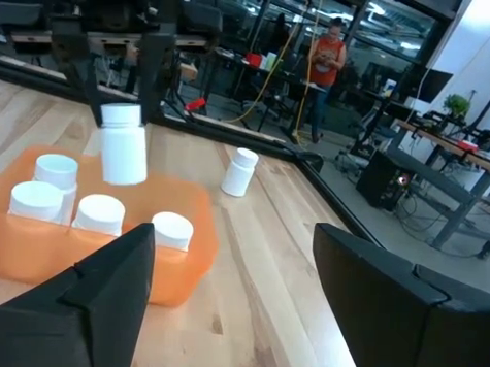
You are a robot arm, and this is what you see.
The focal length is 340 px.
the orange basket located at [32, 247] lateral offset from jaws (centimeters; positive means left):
13.9
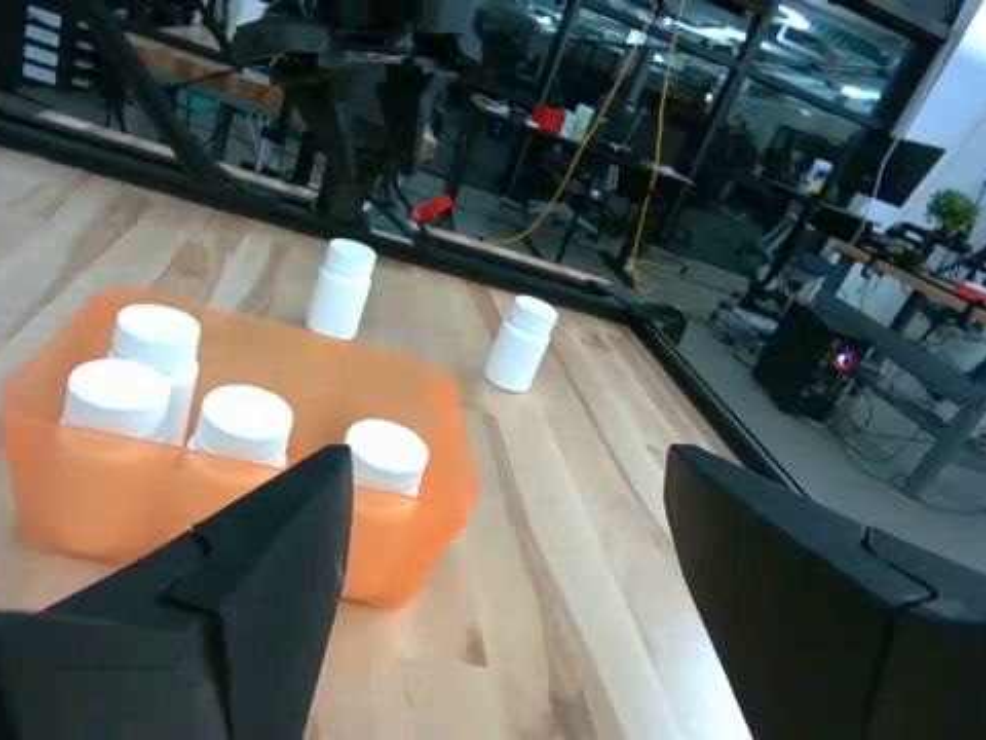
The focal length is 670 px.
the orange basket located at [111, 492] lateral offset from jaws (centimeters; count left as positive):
13.8
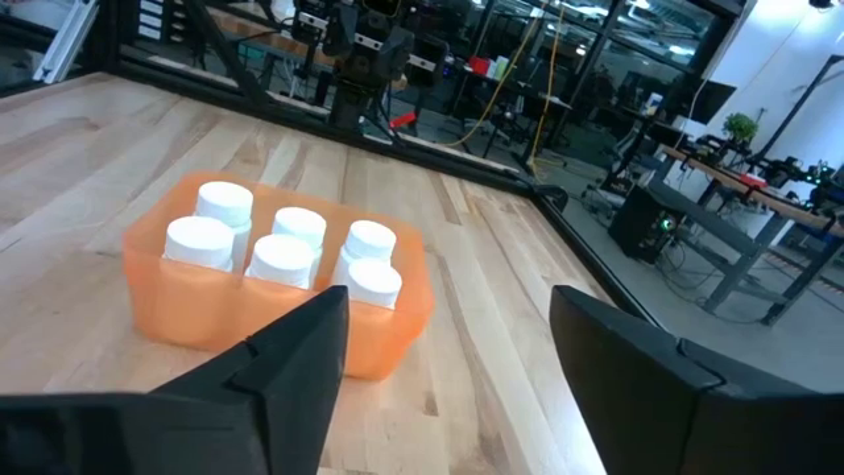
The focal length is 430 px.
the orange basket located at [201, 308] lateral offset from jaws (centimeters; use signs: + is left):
13.4
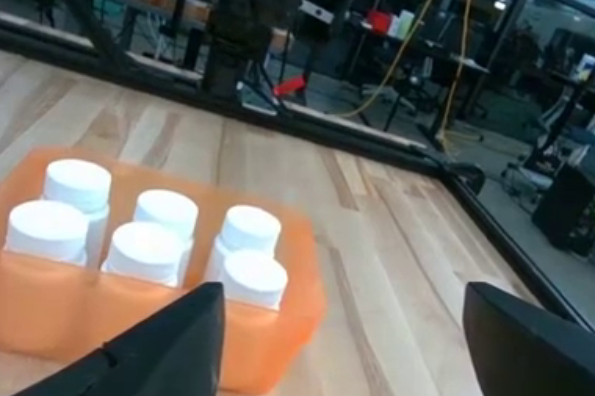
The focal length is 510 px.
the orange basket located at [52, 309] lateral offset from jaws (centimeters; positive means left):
13.2
